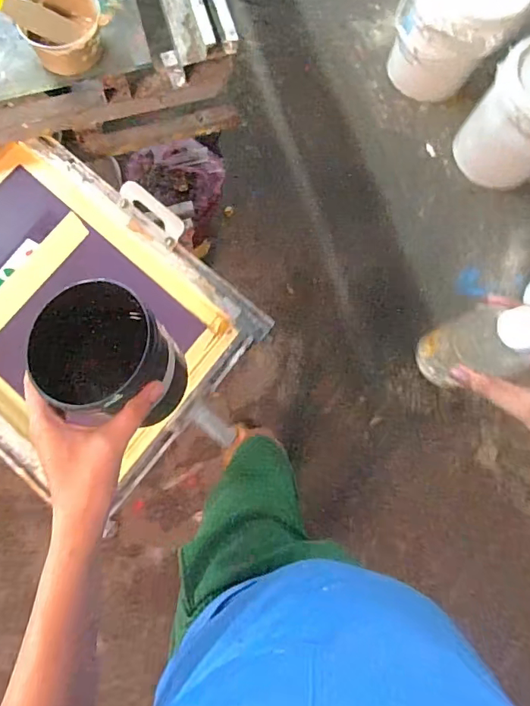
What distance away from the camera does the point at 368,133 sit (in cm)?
157.0

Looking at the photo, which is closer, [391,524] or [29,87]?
[29,87]

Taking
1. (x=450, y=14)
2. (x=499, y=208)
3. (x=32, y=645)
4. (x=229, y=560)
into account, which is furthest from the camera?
(x=499, y=208)

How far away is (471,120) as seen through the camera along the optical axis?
56.49 inches

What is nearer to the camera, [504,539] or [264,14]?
[504,539]

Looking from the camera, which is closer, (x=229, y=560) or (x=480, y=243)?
(x=229, y=560)

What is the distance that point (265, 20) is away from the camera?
1.54 metres

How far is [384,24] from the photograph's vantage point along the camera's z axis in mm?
1669

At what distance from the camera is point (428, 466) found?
1.41 m

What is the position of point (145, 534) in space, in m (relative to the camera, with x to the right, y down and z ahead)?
(-0.316, 0.445, 1.340)

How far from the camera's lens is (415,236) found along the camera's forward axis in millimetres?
1591

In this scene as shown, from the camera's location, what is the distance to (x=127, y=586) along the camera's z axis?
1.31m

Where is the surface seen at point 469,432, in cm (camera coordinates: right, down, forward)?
(52.1, 18.5, 141.6)

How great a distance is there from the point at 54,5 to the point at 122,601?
4.225 feet

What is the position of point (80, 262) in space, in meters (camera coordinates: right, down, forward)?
(-0.292, -0.146, 0.740)

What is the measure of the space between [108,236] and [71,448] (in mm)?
434

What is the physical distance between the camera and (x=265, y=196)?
1.47m

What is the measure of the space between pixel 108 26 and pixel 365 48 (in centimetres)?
125.3

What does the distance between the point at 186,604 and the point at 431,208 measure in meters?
1.36

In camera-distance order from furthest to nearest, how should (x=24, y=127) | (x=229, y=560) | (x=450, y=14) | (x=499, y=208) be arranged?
1. (x=499, y=208)
2. (x=450, y=14)
3. (x=24, y=127)
4. (x=229, y=560)

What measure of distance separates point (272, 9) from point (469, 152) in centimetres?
80.9

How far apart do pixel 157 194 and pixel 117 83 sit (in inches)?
19.94

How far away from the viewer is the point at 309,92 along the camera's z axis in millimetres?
1558
